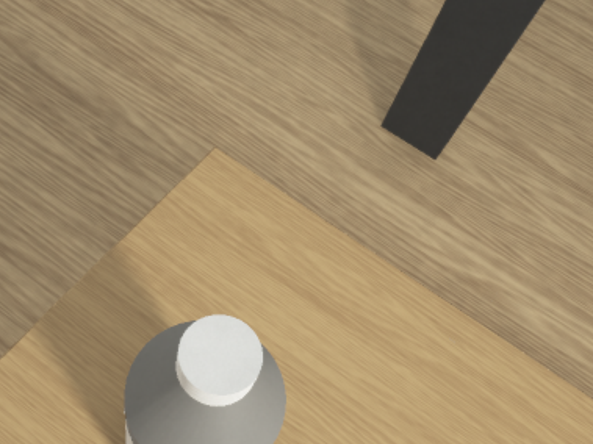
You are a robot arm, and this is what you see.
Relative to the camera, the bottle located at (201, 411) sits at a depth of 0.22 m.
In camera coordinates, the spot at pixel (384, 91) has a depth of 1.91 m.
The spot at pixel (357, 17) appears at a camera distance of 2.07 m.
